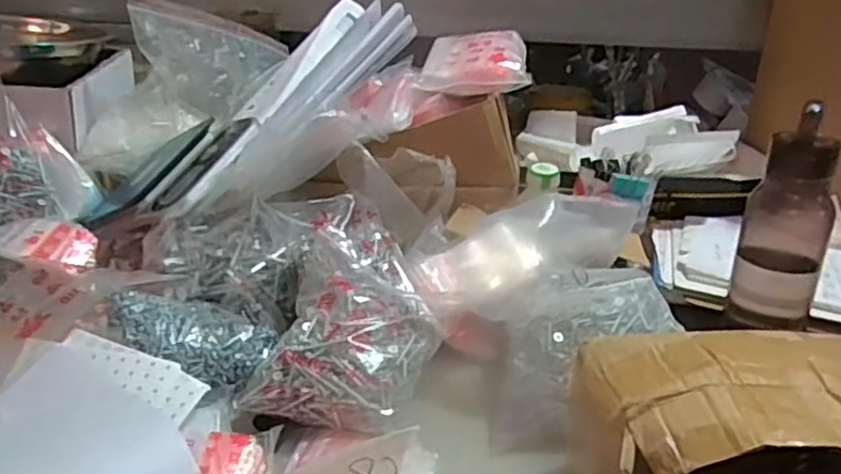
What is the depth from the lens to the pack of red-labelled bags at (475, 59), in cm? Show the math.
Opposite edges: (420, 71), (526, 60)
Real size across the line of sight ≈ 12.1 cm
Size in the image = √((526 - 420)² + (71 - 60)²) = 107 px
Focal length ≈ 710 px
Distance from the camera = focal length · real size / size in the image = 710 · 12.1 / 107 = 80.3 cm
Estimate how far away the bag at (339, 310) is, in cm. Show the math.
Opposite edges: (366, 214), (277, 416)
Real size across the line of sight ≈ 19.2 cm
Size in the image = √((366 - 277)² + (416 - 214)²) = 221 px
Distance from the camera = focal length · real size / size in the image = 710 · 19.2 / 221 = 61.7 cm
